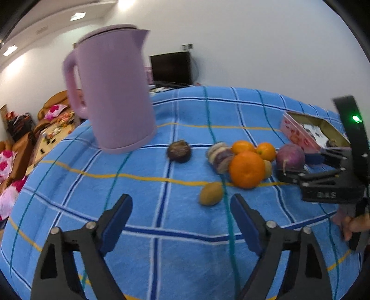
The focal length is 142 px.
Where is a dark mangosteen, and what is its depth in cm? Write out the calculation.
Position in the image: (179, 151)
Edges: (167, 148), (191, 153)
Span in the image = sqrt((191 - 167)^2 + (153 - 148)^2) = 25 px
Actual span ≈ 3.7 cm
Depth = focal length * actual span / span in the image = 142 * 3.7 / 25 = 21.0 cm
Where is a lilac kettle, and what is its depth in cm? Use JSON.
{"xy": [110, 92], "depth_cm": 18.5}
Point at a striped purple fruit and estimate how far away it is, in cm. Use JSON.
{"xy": [219, 157], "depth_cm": 18.4}
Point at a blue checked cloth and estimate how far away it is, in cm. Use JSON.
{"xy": [162, 253], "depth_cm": 11.6}
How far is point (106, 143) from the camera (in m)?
0.241
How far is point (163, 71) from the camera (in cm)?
173.7
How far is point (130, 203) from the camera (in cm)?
10.6
